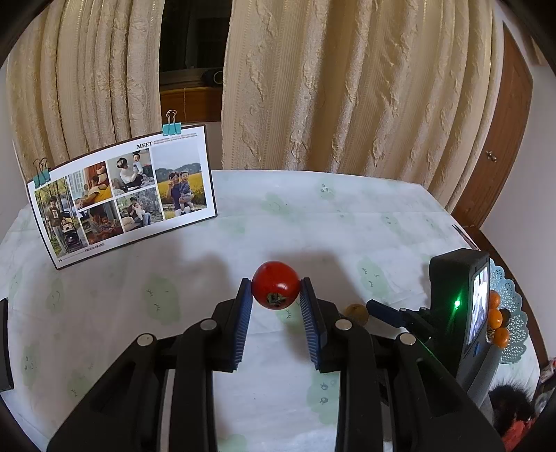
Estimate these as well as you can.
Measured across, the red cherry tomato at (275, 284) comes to 3 centimetres.
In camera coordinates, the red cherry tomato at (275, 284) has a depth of 11 centimetres.
